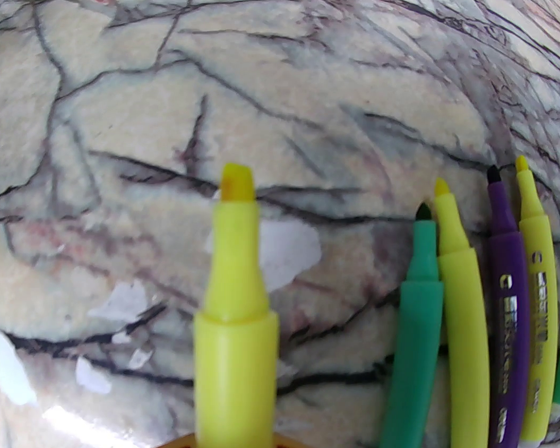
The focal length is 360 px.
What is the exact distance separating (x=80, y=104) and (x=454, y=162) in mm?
149

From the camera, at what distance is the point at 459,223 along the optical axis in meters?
0.109

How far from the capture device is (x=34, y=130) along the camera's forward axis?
0.384 feet

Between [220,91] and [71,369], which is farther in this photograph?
[220,91]

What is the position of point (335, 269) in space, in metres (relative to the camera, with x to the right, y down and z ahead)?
(0.018, 0.014, 0.114)

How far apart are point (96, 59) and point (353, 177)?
0.116 m

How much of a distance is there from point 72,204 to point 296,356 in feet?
0.309

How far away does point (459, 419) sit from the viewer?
0.316 ft

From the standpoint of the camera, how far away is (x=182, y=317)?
0.354ft

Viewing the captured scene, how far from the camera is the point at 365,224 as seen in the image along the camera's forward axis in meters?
0.118

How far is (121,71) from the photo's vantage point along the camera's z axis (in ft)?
0.406

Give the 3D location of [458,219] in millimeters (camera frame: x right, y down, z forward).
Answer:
(61, -2, 109)

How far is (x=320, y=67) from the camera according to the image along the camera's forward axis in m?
0.129

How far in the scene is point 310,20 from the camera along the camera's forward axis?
0.134 meters

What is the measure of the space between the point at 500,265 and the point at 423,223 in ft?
0.121

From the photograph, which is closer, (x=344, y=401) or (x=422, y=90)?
(x=344, y=401)

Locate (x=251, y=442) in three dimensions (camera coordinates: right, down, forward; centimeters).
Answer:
(-0.4, 3.7, 5.2)

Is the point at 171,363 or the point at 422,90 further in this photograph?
the point at 422,90

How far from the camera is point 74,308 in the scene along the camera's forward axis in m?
0.106

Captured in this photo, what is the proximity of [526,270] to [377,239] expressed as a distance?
61 mm

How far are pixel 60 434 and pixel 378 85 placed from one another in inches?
7.16
